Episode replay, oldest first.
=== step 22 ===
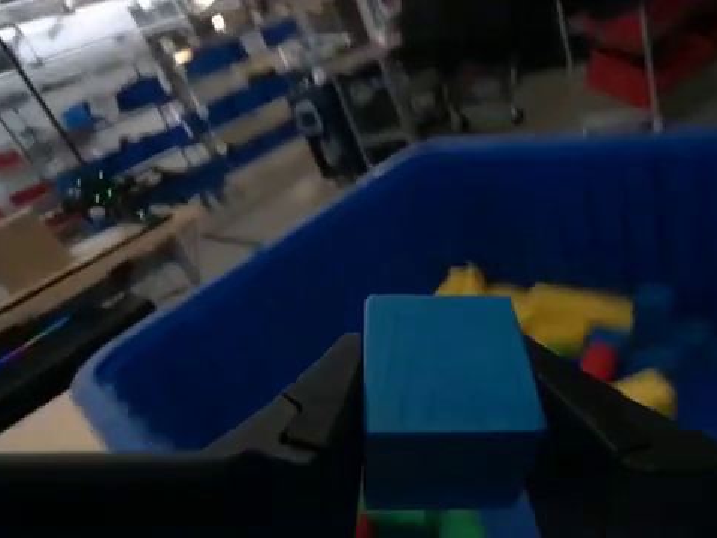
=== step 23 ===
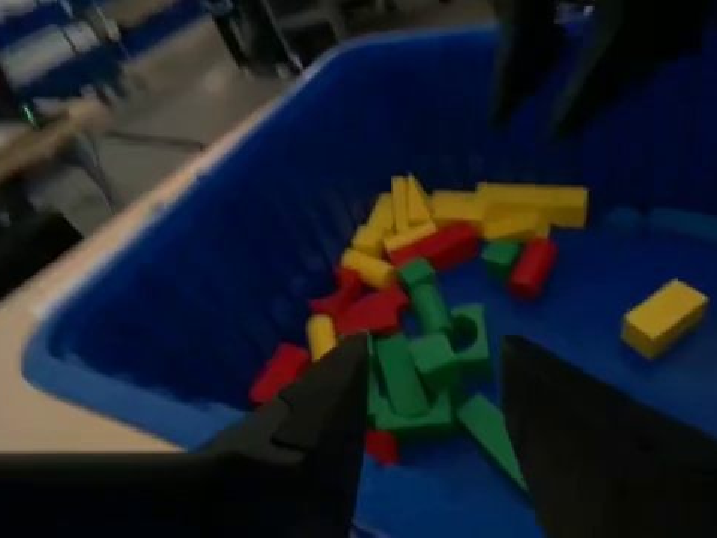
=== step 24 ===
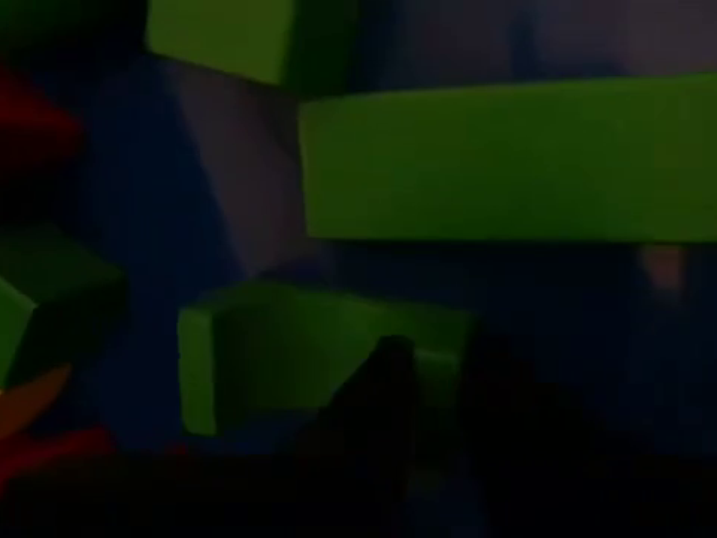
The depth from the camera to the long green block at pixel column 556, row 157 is 0.079 metres.
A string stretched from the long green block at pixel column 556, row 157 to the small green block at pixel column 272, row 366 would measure 0.077 metres.
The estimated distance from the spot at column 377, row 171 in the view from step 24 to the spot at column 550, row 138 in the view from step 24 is 0.031 metres.
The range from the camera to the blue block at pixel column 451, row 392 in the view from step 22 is 0.078 metres.
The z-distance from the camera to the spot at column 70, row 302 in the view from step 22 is 2.048 metres.
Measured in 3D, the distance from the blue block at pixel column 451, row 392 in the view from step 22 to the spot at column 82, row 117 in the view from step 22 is 5.181 metres.
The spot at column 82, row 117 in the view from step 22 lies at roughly 4.443 metres from the camera.
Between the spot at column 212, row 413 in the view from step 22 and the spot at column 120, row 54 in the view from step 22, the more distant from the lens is the spot at column 120, row 54 in the view from step 22.
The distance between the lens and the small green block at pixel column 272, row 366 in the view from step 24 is 0.116 metres.
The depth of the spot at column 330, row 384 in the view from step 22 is 0.079 metres.
